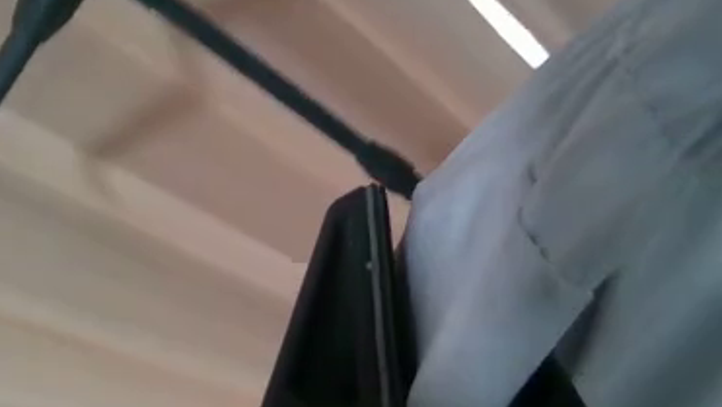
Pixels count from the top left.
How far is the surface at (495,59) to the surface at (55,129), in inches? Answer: About 18.5 in apart.
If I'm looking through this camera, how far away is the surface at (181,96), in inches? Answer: I'd estimate 26.8 in.
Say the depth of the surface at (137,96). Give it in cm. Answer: I'd estimate 65.9 cm.
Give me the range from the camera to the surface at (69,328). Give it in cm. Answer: Estimated at 83.1 cm.
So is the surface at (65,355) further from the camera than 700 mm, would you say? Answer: yes
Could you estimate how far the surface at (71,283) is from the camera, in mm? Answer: Somewhere near 784 mm.
